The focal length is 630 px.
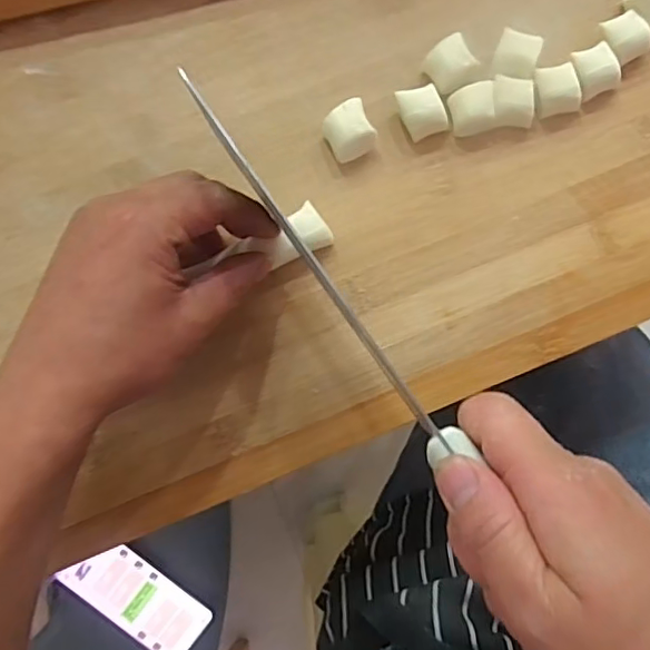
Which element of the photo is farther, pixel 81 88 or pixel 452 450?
pixel 81 88

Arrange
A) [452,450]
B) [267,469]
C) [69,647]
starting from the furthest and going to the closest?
[69,647]
[267,469]
[452,450]

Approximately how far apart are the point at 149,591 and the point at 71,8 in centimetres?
53.1

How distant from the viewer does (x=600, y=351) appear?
449 mm

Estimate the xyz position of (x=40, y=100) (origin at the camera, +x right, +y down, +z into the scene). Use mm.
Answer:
(-158, -126, 368)

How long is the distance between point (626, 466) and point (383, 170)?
0.927 feet

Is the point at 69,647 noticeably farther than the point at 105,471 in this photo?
Yes

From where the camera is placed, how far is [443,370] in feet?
1.13

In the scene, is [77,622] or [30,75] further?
[77,622]

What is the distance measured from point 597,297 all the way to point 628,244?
3.5 centimetres

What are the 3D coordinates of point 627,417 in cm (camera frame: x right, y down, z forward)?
(22.3, 6.8, 44.8)

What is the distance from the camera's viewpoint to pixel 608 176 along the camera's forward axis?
1.131 ft

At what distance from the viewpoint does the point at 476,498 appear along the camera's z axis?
0.21 m

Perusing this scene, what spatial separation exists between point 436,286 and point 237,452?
142 mm

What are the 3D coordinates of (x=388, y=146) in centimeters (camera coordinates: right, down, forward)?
(3.7, -10.1, 35.5)

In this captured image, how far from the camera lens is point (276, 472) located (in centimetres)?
34.2

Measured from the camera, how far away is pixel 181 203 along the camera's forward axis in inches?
10.93

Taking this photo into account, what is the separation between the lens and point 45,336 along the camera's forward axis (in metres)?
0.26

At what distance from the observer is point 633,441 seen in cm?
44.7

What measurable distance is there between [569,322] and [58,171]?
0.29 meters

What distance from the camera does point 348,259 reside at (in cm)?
35.2

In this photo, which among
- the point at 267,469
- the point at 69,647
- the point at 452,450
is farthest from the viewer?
the point at 69,647

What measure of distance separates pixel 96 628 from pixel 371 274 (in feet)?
1.75
